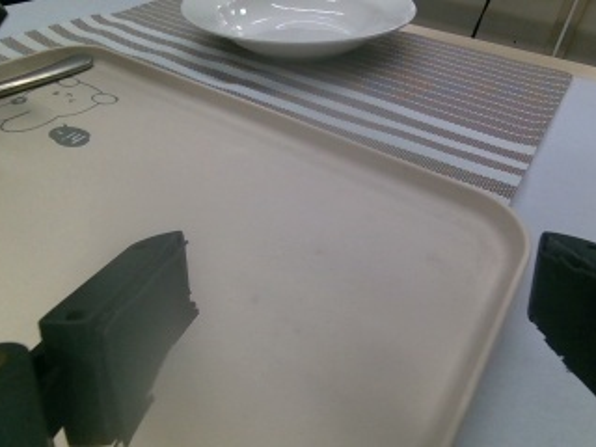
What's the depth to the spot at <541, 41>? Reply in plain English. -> Maybe 114.5 centimeters.
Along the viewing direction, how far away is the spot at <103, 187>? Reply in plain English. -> The depth is 22.5 centimeters.
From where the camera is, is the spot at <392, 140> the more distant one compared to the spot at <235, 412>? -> yes
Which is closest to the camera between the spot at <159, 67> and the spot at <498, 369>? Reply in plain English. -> That would be the spot at <498, 369>.
